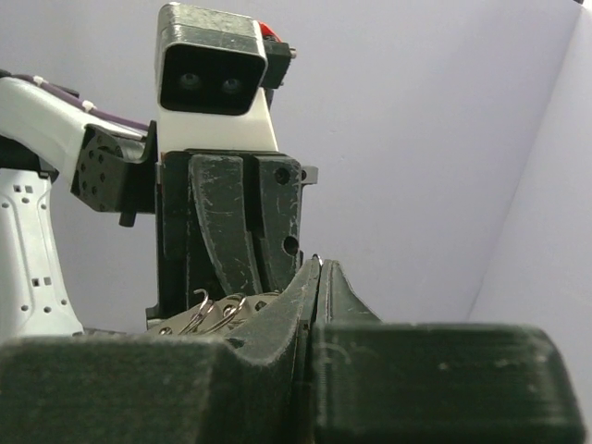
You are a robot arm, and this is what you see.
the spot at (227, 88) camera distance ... 185 millimeters
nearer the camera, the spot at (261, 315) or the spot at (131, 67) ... The spot at (261, 315)
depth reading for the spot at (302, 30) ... 665 millimeters
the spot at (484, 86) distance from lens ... 766 millimeters
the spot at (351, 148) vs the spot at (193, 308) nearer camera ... The spot at (193, 308)
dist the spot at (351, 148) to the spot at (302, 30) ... 217 millimeters
